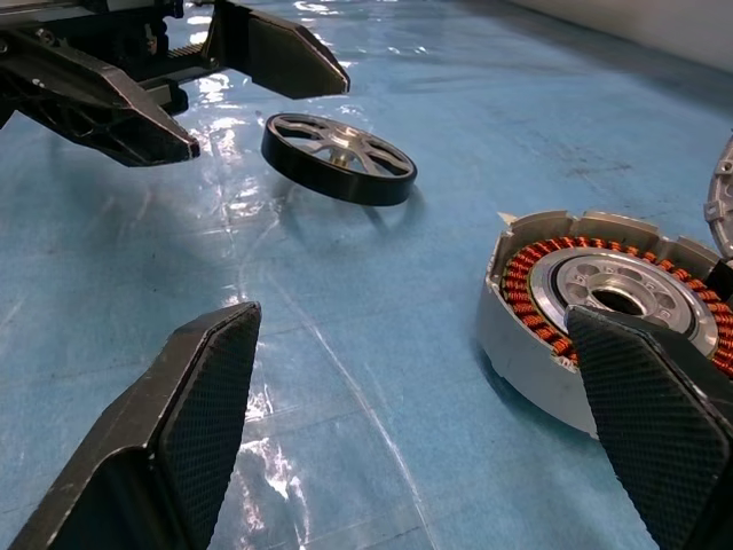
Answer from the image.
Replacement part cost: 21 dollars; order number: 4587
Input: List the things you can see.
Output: Black grippers, spoked wheel, motor part with copper coils, partial metal piece, blue covering
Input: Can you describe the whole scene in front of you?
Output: A shiny blue covering lies over the work surface, with my black gripper fingers in the foreground and another black gripper at the upper left. A black-rimmed metal wheel with spokes sits tilted near that other gripper. On the right is a round grey casing with a ring of copper coils inside, and part of another metal piece shows at the right edge.
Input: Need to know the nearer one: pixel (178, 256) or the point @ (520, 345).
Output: the point @ (520, 345)
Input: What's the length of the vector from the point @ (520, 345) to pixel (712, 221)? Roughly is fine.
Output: 85mm
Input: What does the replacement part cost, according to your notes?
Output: 21 dollars
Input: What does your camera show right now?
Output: My camera shows two black grippers over a blue-covered work surface with a spoked wheel-like part and a round motor part with copper windings.
